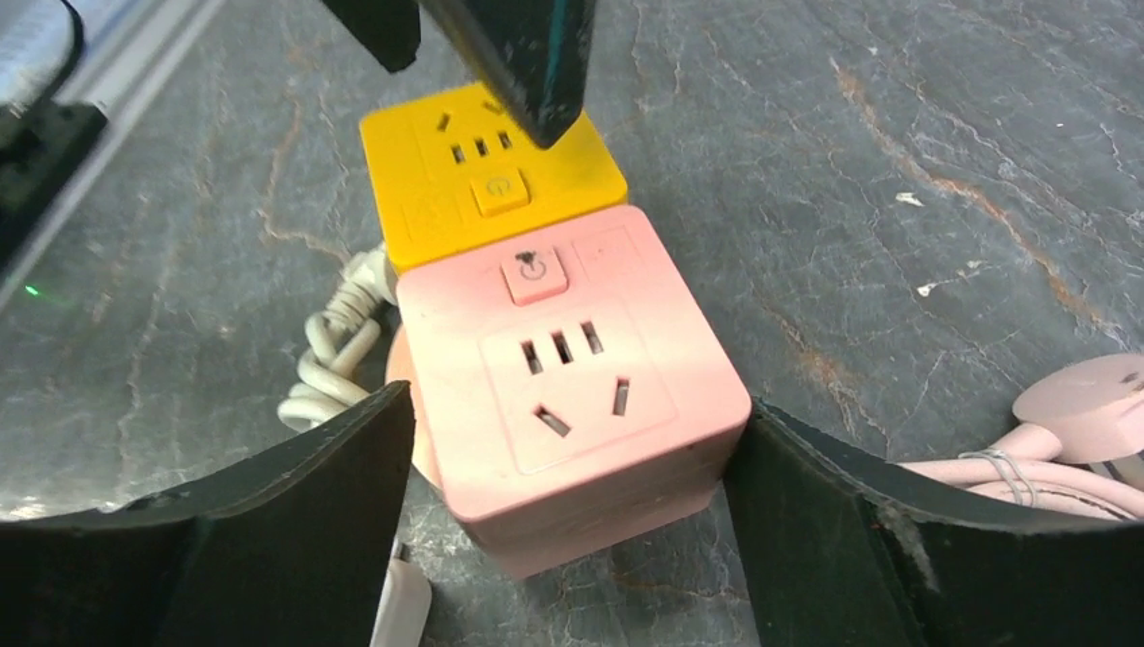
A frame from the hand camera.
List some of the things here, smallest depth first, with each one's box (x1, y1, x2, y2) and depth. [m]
1. pink power plug: [397, 206, 751, 578]; 0.109 m
2. yellow power strip: [362, 84, 627, 275]; 0.144 m
3. pink power plug: [901, 353, 1144, 520]; 0.165 m
4. white coiled cable: [278, 243, 395, 433]; 0.213 m

